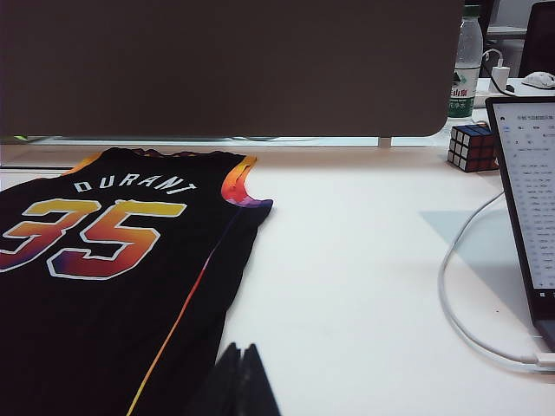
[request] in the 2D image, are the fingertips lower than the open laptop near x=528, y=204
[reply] yes
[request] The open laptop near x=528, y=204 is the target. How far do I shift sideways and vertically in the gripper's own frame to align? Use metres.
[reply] right 0.219 metres and down 0.098 metres
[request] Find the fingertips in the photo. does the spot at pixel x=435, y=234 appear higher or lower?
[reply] higher
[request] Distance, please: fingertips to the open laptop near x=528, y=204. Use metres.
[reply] 0.339 metres
